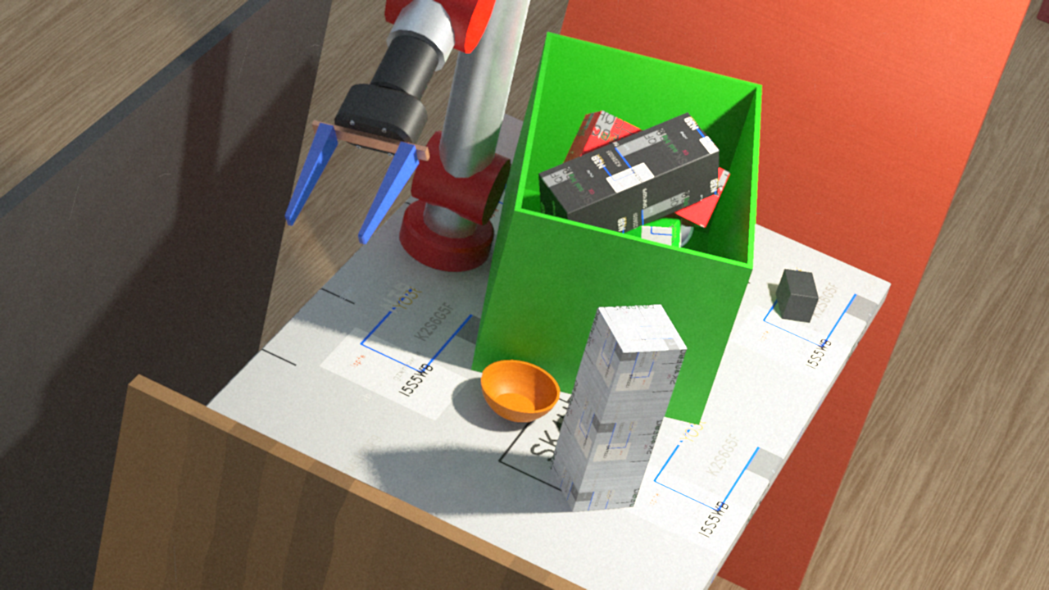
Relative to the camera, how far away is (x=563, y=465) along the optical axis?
2.747 m

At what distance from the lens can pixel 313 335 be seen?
2869mm

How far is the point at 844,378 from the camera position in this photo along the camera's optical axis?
11.774 feet

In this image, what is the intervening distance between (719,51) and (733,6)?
0.226 ft

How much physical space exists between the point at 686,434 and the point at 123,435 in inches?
25.75

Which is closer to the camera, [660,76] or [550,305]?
[550,305]

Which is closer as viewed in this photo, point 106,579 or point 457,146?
point 106,579

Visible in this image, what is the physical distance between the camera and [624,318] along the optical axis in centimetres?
264.9

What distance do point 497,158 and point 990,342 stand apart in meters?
1.738

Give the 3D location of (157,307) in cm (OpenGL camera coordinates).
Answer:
(-45.3, -1.6, -323.6)

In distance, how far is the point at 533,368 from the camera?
2860 millimetres

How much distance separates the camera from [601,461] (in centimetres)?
269.6

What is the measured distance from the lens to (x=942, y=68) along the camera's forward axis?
3.303 metres

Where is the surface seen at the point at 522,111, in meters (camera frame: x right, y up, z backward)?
(-0.004, 0.333, -4.739)

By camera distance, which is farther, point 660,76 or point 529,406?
point 660,76

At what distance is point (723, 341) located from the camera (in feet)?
9.273

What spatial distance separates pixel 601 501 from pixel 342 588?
0.332m
